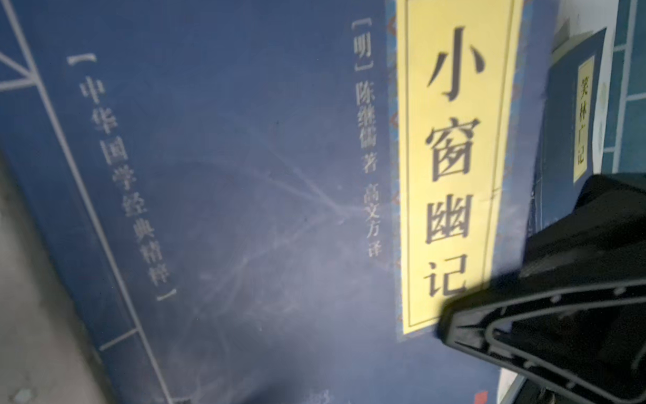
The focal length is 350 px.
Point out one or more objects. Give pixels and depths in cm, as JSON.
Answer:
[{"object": "book", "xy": [244, 177], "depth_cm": 8.2}]

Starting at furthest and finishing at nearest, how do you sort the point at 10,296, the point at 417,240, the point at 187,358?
1. the point at 417,240
2. the point at 187,358
3. the point at 10,296

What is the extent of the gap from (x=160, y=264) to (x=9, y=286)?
30mm

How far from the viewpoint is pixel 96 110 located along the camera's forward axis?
0.217ft

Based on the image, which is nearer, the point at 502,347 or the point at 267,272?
the point at 267,272

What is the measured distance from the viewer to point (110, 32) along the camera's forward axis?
0.216 ft

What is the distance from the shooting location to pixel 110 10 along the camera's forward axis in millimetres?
66

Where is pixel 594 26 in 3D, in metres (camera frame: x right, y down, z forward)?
(0.263, -0.154, 0.435)

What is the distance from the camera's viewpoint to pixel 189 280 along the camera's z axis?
80 millimetres

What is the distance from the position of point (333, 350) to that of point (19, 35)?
0.099m

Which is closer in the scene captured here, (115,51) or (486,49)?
(115,51)

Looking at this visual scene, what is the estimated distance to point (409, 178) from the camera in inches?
3.97

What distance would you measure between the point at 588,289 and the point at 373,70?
8.7 cm

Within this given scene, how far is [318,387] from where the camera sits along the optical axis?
10.5 cm

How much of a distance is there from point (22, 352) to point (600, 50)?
43.8cm

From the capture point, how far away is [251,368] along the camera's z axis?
0.301 feet

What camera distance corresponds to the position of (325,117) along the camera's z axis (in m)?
0.089

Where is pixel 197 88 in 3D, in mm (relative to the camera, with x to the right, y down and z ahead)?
(-26, -21, 74)
